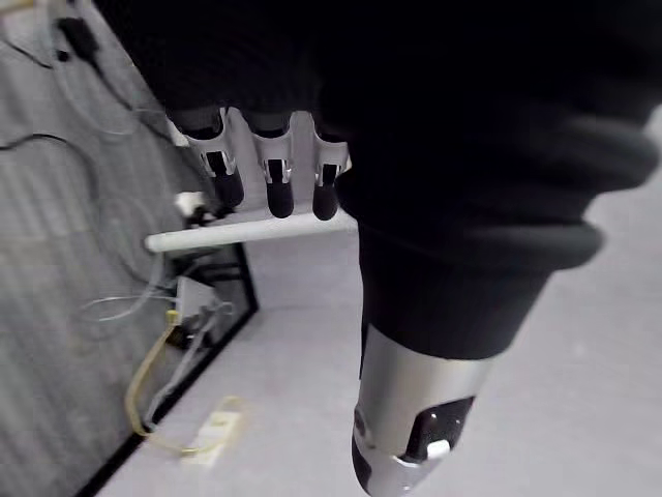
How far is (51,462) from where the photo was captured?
635mm

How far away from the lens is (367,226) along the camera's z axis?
63mm

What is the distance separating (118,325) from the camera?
80.5 centimetres

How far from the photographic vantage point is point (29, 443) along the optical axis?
23.76 inches

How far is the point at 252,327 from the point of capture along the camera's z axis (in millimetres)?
1235

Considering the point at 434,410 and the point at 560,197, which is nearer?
the point at 560,197

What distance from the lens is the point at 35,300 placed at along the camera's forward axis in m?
0.642

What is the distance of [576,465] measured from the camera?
1.843 ft

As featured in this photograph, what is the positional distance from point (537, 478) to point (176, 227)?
1.109 meters

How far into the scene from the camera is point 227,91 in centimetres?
7.3

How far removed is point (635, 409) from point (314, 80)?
911 mm

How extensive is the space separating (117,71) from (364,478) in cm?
113.6

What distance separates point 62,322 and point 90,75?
0.612 meters

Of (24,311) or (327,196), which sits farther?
(24,311)

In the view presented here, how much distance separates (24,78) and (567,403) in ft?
4.438

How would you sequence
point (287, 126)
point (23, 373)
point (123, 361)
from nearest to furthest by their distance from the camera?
point (287, 126) < point (23, 373) < point (123, 361)

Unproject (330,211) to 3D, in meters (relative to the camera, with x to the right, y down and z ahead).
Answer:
(-0.006, -0.028, 0.186)

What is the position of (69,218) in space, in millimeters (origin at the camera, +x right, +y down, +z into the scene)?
(-621, -90, 719)

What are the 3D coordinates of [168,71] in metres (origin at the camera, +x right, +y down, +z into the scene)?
(-0.039, -0.042, 0.071)

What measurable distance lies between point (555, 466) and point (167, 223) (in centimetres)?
113.5

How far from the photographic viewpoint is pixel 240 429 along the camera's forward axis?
771mm

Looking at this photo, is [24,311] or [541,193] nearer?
[541,193]

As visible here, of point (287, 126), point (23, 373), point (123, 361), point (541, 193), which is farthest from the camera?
point (123, 361)
